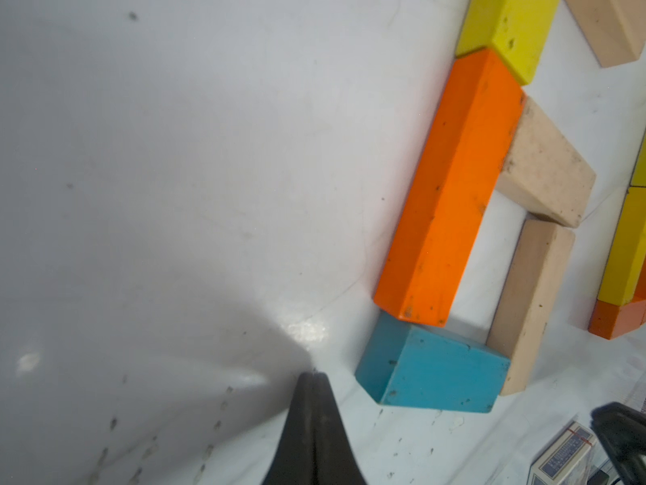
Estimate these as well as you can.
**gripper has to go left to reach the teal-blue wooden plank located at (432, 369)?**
nope

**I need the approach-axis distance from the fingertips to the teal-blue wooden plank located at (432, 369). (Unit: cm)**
around 0.9 centimetres

